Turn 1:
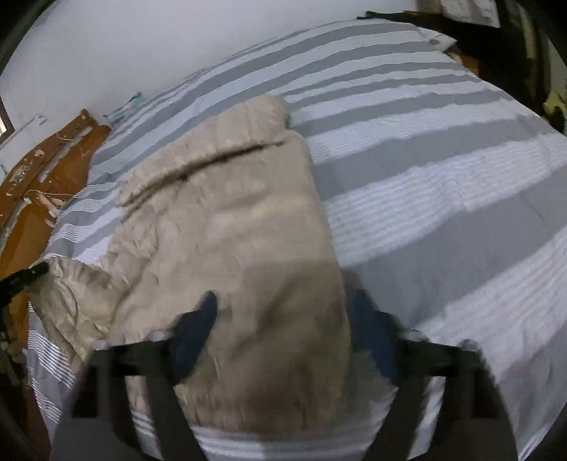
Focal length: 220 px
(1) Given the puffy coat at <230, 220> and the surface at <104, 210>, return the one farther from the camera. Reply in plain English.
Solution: The surface at <104, 210>, by depth.
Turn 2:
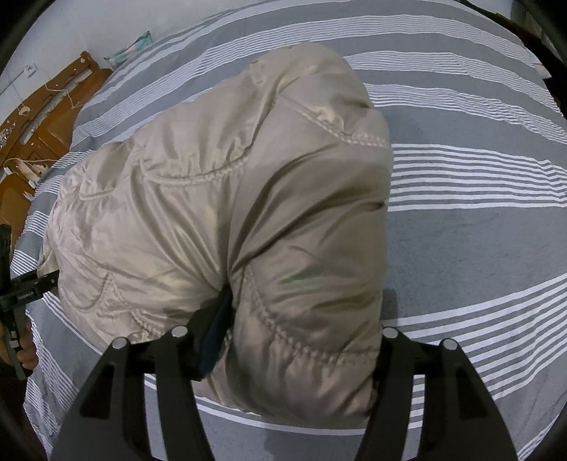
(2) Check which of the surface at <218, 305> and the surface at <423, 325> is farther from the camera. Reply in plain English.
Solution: Looks like the surface at <423, 325>.
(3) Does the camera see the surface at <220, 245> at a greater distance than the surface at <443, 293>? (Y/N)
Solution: N
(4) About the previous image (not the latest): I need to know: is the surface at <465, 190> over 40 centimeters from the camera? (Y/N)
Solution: N
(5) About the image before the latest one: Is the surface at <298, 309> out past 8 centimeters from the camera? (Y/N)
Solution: Y
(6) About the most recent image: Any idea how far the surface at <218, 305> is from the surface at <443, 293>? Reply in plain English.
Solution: approx 16.6 centimeters
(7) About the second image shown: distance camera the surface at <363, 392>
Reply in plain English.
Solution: About 6.5 centimeters.
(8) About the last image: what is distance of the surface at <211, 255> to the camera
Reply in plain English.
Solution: It's 11.5 centimeters away.
